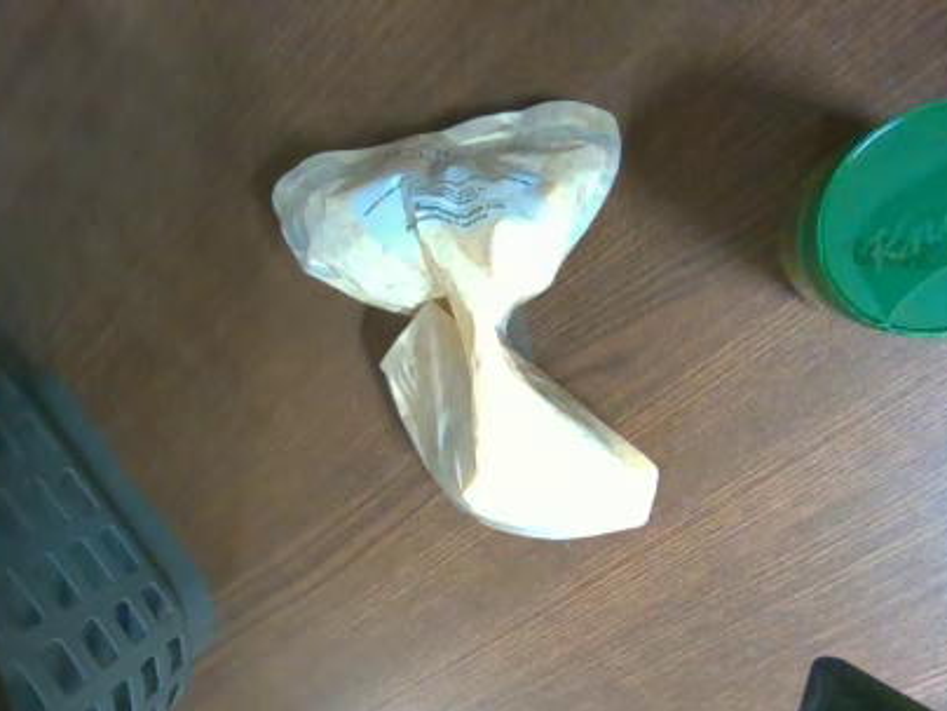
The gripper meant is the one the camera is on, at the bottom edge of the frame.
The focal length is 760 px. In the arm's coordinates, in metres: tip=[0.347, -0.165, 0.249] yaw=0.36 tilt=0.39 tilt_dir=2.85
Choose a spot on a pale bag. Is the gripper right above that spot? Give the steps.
Pale bag: pixel (437, 221)
Spot straight below the gripper: (599, 391)
Offset right in the picture ≈ -0.053 m
Offset up in the picture ≈ 0.069 m
Picture right, in the arm's axes = (cos(yaw), sin(yaw)) = (cos(0.36), sin(0.36)) = (0.936, 0.352)
Picture up, in the arm's axes = (-sin(yaw), cos(yaw)) = (-0.352, 0.936)
Move = offset right × picture right + offset up × picture up = -0.053 × (0.936, 0.352) + 0.069 × (-0.352, 0.936) = (-0.074, 0.046) m
New position = tip + move = (0.347, -0.165) + (-0.074, 0.046) = (0.273, -0.119) m
Length of the move = √((-0.074)² + 0.046²) = 0.087 m
Lined up (within 0.02 m)? 0.087 ≥ 0.02, so no
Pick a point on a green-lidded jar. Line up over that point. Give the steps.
Green-lidded jar: pixel (931, 238)
Spot straight below the gripper: (599, 391)
Offset right in the picture ≈ 0.097 m
Offset up in the picture ≈ 0.063 m
Picture right, in the arm's axes = (cos(yaw), sin(yaw)) = (cos(0.36), sin(0.36)) = (0.936, 0.352)
Picture up, in the arm's axes = (-sin(yaw), cos(yaw)) = (-0.352, 0.936)
Move = offset right × picture right + offset up × picture up = 0.097 × (0.936, 0.352) + 0.063 × (-0.352, 0.936) = (0.069, 0.093) m
New position = tip + move = (0.347, -0.165) + (0.069, 0.093) = (0.416, -0.072) m
Length of the move = √(0.069² + 0.093²) = 0.116 m
Lined up before moving (within 0.02 m)? 0.116 ≥ 0.02, so no
